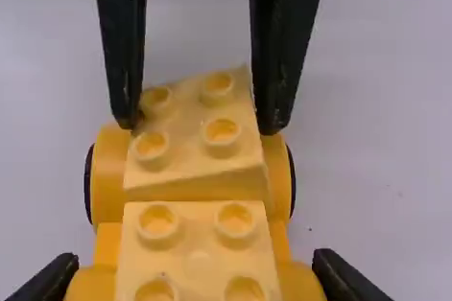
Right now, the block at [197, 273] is 23 millimetres from the gripper tips.
